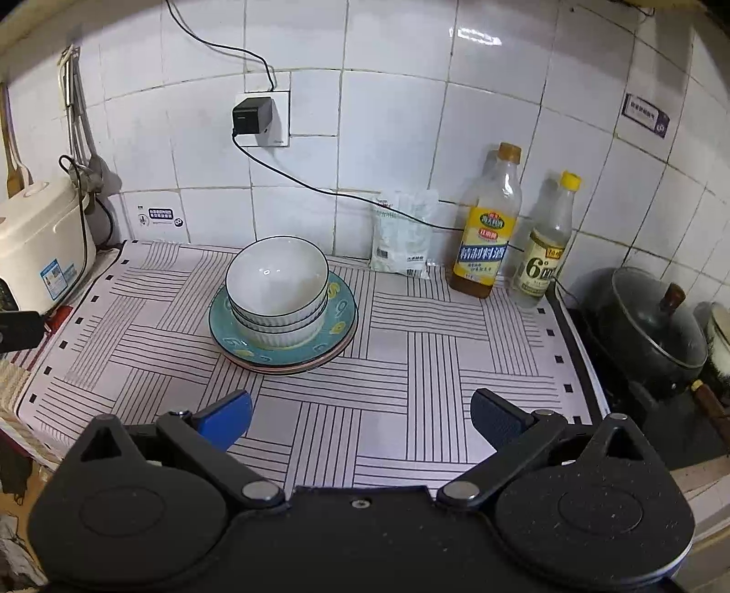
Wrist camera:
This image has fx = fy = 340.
1. The striped mat at (411, 346) — depth (mm)? Leave out the unit.
470
2. distance from camera to the white bag at (404, 237) (mm)? Leave out the unit.
522
3. What's the 3D distance the striped mat at (411, 346) to the teal plate at (340, 314) (mm)? Leave out the unit.
108
